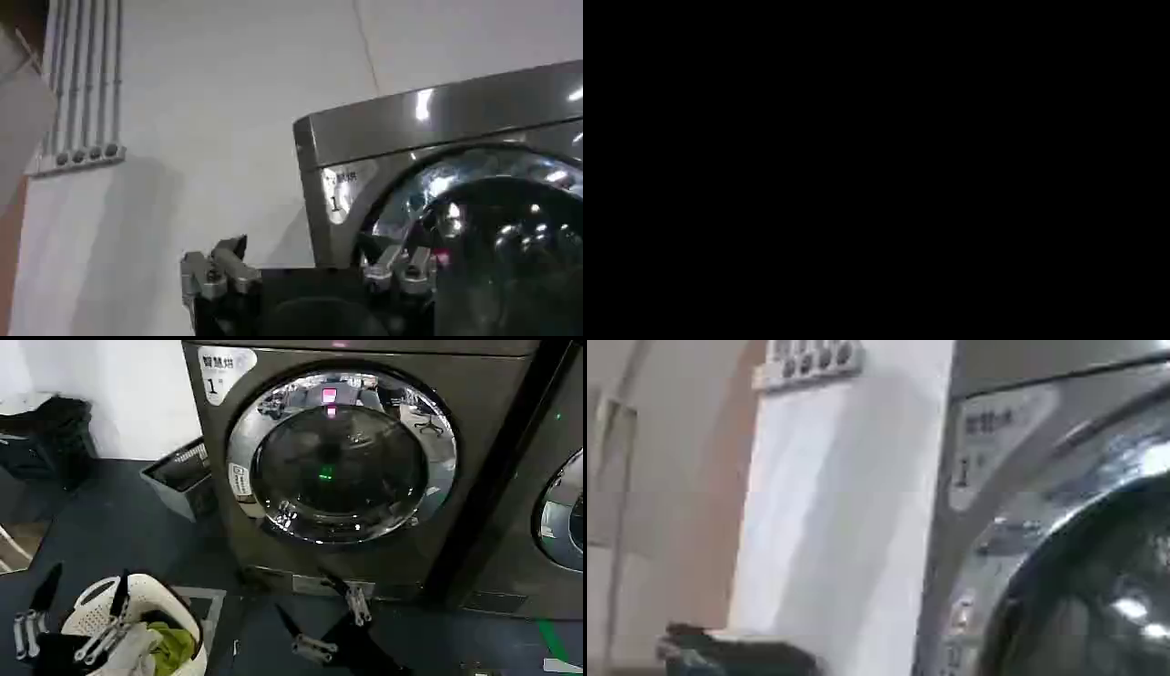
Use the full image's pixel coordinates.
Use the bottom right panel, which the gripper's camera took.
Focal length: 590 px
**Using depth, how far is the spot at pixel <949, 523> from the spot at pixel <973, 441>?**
Looks like 9.6 cm.

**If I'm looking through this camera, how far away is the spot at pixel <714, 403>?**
The depth is 194.6 cm.

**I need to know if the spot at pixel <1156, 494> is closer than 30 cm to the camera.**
no

